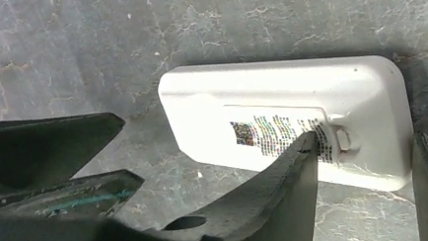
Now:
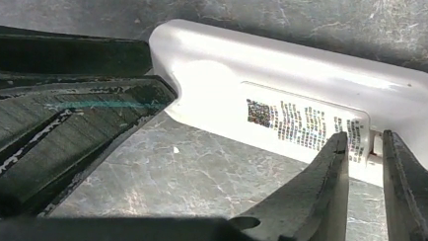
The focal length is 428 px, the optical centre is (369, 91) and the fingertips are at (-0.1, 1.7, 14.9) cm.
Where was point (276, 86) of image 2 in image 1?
[249, 102]
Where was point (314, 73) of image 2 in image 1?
[278, 81]
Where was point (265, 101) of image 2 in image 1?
[244, 120]
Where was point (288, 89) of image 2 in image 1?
[258, 103]
